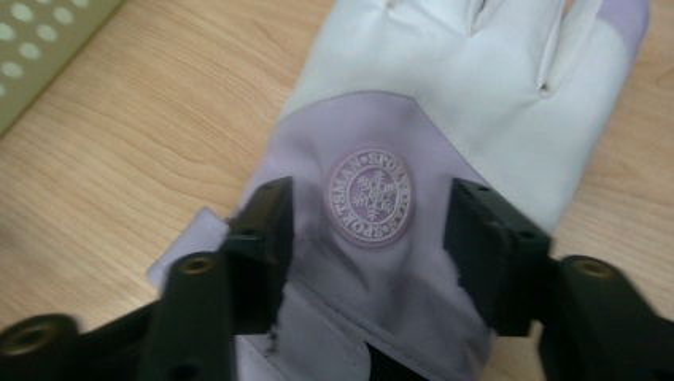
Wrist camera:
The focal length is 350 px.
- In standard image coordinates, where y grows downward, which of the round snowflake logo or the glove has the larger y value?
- The round snowflake logo.
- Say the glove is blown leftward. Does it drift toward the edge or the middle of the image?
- The middle.
